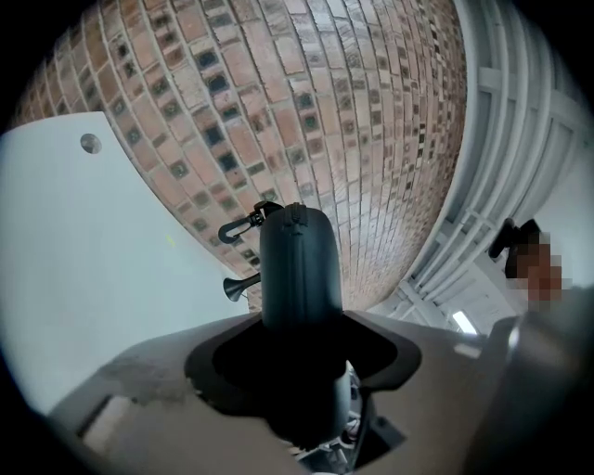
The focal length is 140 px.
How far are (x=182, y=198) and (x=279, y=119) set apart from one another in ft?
1.117

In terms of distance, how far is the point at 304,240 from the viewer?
0.085 meters

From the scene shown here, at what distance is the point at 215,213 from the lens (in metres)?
0.389

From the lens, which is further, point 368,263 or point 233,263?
point 368,263

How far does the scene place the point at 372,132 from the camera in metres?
0.374

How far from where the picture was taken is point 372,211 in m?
0.631

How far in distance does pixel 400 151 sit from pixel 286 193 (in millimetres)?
513

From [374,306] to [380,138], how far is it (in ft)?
10.062

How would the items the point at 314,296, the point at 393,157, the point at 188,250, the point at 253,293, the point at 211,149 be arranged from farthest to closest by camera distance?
1. the point at 253,293
2. the point at 393,157
3. the point at 188,250
4. the point at 211,149
5. the point at 314,296

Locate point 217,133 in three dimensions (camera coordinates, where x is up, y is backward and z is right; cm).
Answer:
(26.1, -25.8, -20.2)

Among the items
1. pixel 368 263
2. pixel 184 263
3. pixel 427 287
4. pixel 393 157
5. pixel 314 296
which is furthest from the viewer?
pixel 427 287

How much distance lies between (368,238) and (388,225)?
162mm

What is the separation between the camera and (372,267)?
1.083 meters

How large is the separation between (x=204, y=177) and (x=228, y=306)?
0.411m

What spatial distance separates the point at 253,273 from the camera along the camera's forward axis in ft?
2.036

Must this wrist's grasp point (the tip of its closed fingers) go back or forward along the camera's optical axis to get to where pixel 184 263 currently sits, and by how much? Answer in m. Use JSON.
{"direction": "forward", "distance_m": 0.207}

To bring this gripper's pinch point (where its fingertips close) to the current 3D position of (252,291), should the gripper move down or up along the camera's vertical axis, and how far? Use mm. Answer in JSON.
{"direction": "down", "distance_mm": 220}

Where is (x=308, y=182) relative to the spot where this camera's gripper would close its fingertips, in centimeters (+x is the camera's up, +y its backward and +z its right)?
(24.5, -32.3, 1.5)

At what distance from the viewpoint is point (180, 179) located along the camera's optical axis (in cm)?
28.6

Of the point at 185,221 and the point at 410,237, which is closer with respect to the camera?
the point at 185,221

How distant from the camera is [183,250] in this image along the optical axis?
1.085 feet

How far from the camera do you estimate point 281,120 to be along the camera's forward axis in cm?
28.9

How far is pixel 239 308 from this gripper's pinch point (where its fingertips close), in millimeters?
486

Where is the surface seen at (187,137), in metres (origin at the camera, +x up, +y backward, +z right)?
(0.249, -0.233, -0.275)

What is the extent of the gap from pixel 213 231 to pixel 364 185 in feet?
1.918

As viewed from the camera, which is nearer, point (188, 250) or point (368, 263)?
point (188, 250)

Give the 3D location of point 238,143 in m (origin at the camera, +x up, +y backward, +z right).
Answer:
(0.247, -0.293, -0.157)
